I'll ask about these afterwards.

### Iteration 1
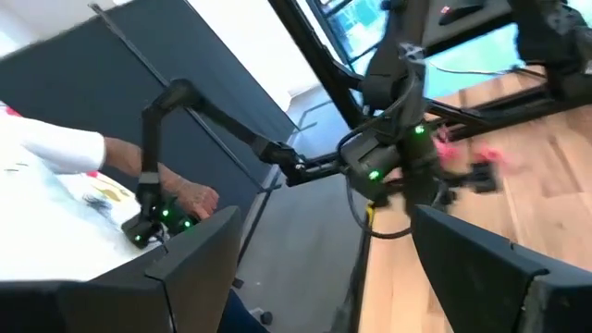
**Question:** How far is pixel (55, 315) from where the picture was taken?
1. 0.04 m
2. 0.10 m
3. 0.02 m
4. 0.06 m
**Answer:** 1. 0.04 m

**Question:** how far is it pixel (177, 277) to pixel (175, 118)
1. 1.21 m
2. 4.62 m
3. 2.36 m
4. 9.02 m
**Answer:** 3. 2.36 m

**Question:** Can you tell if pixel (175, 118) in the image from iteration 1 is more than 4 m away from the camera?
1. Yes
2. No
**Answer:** 2. No


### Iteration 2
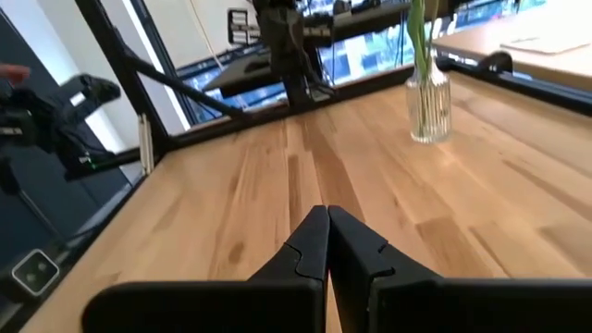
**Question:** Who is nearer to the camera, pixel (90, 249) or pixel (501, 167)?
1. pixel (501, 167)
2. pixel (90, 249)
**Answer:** 1. pixel (501, 167)

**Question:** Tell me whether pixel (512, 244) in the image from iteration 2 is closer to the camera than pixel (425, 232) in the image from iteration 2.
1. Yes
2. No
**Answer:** 1. Yes

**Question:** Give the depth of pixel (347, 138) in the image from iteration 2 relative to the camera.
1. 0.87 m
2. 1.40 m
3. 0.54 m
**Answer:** 3. 0.54 m

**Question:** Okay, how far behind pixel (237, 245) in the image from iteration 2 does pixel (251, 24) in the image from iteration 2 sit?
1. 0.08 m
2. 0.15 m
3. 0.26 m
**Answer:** 2. 0.15 m

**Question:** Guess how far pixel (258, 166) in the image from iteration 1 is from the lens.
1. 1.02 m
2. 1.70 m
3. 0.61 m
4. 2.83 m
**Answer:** 4. 2.83 m

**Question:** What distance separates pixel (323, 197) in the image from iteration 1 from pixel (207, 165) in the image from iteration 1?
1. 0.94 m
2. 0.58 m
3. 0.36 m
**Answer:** 1. 0.94 m

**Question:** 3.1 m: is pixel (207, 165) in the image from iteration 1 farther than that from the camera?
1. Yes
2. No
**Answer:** 2. No

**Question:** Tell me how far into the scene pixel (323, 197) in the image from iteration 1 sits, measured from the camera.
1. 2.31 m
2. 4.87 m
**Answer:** 1. 2.31 m

